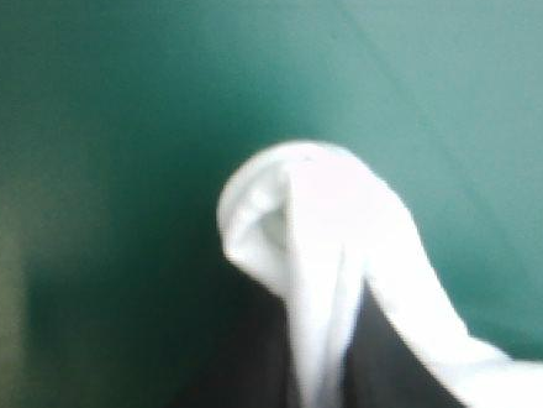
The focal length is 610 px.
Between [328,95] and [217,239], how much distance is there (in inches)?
1.46

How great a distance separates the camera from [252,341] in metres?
0.092

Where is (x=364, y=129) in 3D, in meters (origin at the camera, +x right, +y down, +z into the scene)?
(0.019, -0.015, 0.123)

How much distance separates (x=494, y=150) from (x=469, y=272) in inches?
1.04

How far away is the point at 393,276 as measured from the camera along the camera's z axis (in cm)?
11.9

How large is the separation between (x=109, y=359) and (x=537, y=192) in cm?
9.5

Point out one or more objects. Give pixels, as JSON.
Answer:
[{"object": "T-shirt", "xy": [306, 189]}]

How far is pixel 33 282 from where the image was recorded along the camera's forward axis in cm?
12.8

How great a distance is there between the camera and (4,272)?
0.127 m

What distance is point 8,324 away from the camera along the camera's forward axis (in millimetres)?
129

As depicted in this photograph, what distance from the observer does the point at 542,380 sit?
5.03 inches

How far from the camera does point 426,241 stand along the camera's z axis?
127 mm

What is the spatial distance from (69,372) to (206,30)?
0.074 meters

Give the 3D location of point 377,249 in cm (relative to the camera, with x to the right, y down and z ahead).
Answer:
(2.0, 0.9, 11.7)

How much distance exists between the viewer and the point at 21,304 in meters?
0.128
